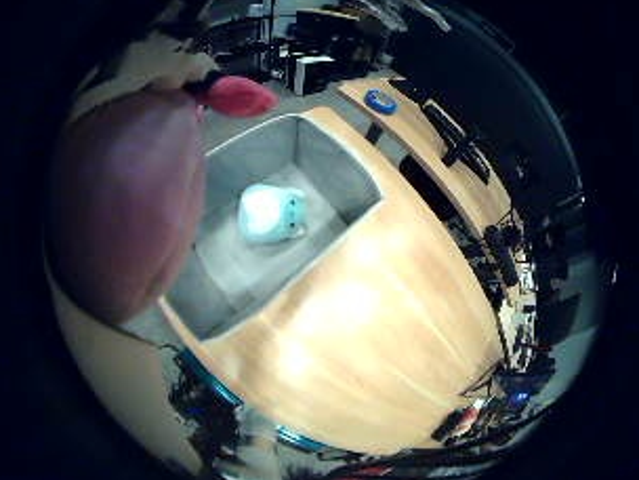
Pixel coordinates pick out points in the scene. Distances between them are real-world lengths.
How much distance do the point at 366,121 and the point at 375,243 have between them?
72.05 inches

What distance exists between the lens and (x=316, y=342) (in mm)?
321

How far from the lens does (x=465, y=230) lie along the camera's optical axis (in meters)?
1.211

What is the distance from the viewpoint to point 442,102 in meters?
0.346

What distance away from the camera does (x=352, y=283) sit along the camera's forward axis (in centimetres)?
35.6

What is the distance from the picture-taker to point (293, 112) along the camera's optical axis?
1356 mm

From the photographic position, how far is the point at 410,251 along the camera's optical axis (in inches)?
15.49

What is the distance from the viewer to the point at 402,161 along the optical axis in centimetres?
80.5

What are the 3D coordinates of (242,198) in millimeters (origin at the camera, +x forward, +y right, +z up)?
(250, -133, 68)

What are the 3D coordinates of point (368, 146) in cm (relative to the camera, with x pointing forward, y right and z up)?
(44.4, 16.2, 30.4)

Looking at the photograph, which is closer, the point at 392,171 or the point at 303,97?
the point at 392,171

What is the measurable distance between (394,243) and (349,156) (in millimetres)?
261

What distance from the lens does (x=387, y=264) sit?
0.377 metres

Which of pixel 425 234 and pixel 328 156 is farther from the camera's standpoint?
pixel 425 234

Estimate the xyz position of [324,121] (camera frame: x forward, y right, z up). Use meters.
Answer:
(0.438, 0.014, 0.398)

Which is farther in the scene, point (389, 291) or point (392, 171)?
point (392, 171)

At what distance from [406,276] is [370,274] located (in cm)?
10.7

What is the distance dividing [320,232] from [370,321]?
0.241 meters

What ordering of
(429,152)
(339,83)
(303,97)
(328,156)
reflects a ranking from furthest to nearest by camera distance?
(339,83), (303,97), (429,152), (328,156)

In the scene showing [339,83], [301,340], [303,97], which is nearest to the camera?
[301,340]

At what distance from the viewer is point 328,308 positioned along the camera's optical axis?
339 millimetres

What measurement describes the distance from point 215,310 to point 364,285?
312mm

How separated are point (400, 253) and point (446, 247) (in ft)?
0.647
